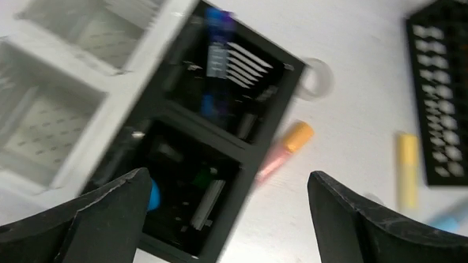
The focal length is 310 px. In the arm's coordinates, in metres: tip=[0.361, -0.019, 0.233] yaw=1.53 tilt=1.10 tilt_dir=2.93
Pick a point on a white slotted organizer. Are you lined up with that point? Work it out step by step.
White slotted organizer: at (63, 68)
Going straight down, the gripper lands at: (178, 189)
Error right in the picture ≈ -0.094 m
Error up in the picture ≈ 0.076 m
Picture right, in the arm's axes = (cos(yaw), sin(yaw)) = (cos(1.53), sin(1.53)) = (0.041, 0.999)
Picture up, in the arm's axes = (-sin(yaw), cos(yaw)) = (-0.999, 0.041)
Move = error right · picture right + error up · picture up = -0.094 · (0.041, 0.999) + 0.076 · (-0.999, 0.041) = (-0.080, -0.091) m
Target = tip + move = (0.361, -0.019) + (-0.080, -0.091) = (0.281, -0.110) m
Length of the move = √((-0.080)² + (-0.091)²) = 0.121 m
Lined up (within 0.02 m)? 0.121 ≥ 0.02, so no
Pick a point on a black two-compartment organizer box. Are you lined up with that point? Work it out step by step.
Black two-compartment organizer box: at (205, 155)
Going straight down, the gripper lands at: (178, 189)
Error right in the picture ≈ 0.012 m
Error up in the picture ≈ 0.027 m
Picture right, in the arm's axes = (cos(yaw), sin(yaw)) = (cos(1.53), sin(1.53)) = (0.041, 0.999)
Picture up, in the arm's axes = (-sin(yaw), cos(yaw)) = (-0.999, 0.041)
Move = error right · picture right + error up · picture up = 0.012 · (0.041, 0.999) + 0.027 · (-0.999, 0.041) = (-0.026, 0.013) m
Target = tip + move = (0.361, -0.019) + (-0.026, 0.013) = (0.335, -0.006) m
Length of the move = √((-0.026)² + 0.013²) = 0.029 m
Lined up (within 0.02 m)? 0.029 ≥ 0.02, so no
